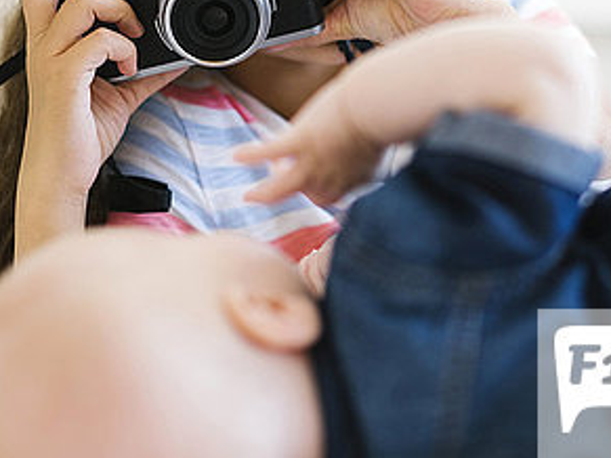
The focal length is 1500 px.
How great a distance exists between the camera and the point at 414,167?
0.56 meters

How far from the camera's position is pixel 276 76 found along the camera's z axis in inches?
46.0

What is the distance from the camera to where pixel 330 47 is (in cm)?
109

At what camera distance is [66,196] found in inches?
39.1

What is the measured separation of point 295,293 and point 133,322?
8cm

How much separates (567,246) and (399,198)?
0.28 feet

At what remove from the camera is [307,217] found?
1076mm

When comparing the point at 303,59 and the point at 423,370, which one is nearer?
the point at 423,370

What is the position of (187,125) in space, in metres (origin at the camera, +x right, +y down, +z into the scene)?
(-0.09, -0.08, 1.13)

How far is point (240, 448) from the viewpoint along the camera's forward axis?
1.72ft

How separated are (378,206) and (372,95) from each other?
4 cm

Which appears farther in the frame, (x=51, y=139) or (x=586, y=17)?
(x=586, y=17)

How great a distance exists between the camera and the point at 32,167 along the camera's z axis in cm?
101

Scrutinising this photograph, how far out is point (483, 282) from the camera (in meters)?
0.55

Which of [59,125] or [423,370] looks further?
[59,125]

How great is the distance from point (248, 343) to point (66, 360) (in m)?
0.07

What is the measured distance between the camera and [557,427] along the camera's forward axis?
0.55 metres

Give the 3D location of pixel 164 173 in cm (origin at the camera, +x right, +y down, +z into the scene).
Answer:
(-10, -4, 110)

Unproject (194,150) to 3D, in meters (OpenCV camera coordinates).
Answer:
(-0.08, -0.06, 1.12)

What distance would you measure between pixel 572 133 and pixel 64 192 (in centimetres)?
50

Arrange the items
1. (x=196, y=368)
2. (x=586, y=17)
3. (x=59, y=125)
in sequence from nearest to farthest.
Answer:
1. (x=196, y=368)
2. (x=59, y=125)
3. (x=586, y=17)

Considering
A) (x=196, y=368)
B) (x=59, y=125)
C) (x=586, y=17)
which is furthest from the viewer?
(x=586, y=17)

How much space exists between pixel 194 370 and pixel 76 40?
532 millimetres
